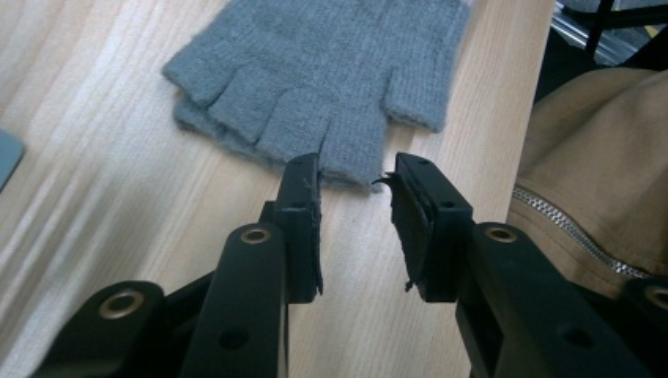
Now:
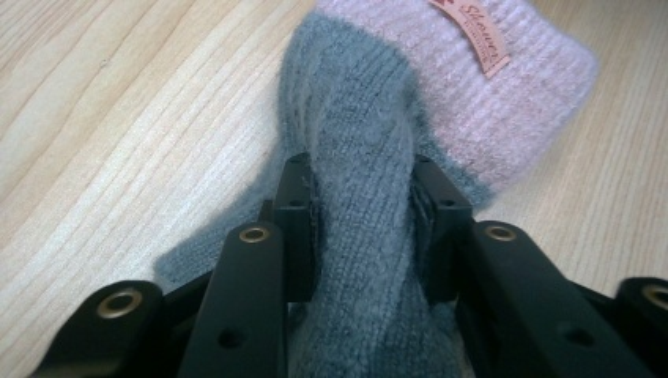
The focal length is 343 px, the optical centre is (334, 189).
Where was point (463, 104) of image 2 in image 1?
out of view
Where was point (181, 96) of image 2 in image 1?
out of view
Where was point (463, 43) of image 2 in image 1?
out of view
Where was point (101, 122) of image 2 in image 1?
out of view
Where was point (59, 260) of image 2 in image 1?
[115, 66]
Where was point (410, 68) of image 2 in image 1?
out of view
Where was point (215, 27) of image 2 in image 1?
out of view
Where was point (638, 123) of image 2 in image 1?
out of view
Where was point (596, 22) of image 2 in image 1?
out of view
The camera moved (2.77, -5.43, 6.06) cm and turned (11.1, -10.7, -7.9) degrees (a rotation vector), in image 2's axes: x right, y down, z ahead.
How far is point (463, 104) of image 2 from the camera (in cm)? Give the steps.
Same point in image 1: out of view, so can't triangulate
Estimated depth: about 10.0 cm
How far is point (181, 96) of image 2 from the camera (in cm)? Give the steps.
Same point in image 1: out of view, so can't triangulate
Estimated depth: about 12.9 cm
